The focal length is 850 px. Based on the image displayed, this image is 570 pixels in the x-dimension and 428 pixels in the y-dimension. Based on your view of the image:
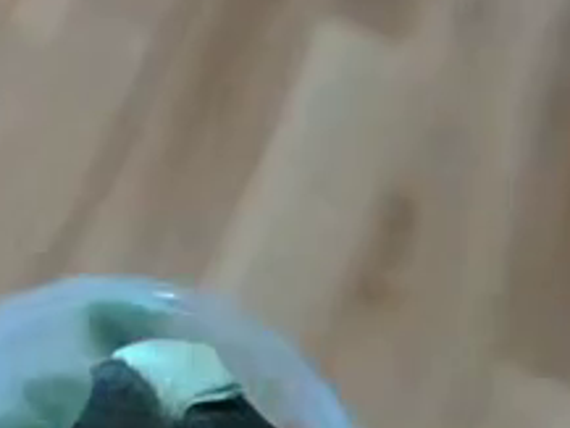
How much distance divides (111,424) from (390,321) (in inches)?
8.96

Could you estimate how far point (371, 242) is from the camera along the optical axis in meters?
0.318

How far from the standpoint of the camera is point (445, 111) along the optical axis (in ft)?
1.154

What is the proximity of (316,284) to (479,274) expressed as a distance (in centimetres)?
6.2

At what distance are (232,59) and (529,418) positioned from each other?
0.166 metres

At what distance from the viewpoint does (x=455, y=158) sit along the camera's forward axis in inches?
13.55

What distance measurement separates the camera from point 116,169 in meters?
0.298

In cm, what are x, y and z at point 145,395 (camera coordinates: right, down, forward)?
(-1.6, 2.1, 9.8)

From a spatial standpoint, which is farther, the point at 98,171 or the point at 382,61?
the point at 382,61

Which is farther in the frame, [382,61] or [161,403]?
[382,61]

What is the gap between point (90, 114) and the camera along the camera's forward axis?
0.994ft

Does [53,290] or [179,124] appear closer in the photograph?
[53,290]

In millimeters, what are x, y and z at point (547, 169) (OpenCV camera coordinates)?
(97, -16, 356)

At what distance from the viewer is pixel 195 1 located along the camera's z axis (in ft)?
1.105

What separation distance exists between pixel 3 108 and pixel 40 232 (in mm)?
49

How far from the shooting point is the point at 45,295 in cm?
27.1

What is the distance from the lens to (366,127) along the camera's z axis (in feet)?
1.108
